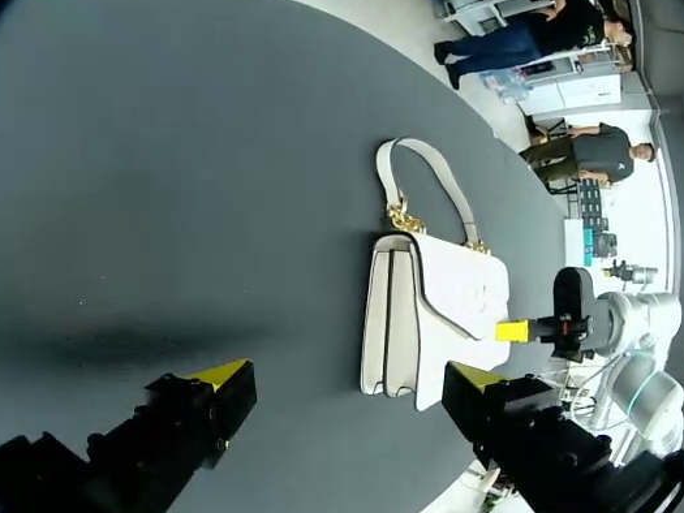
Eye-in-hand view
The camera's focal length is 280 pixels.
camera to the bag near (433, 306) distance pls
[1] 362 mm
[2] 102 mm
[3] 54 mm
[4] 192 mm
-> [4]
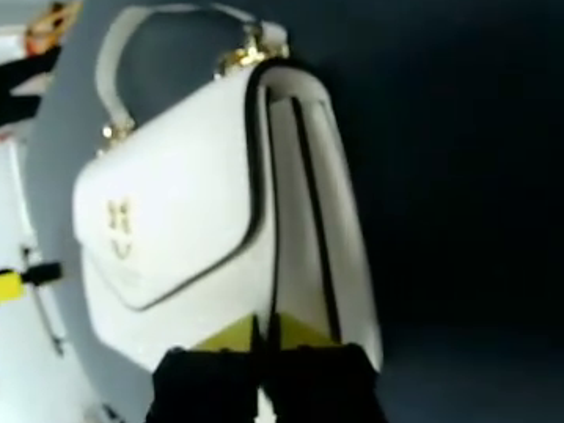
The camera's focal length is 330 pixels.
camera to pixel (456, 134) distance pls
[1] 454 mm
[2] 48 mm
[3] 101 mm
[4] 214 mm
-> [3]
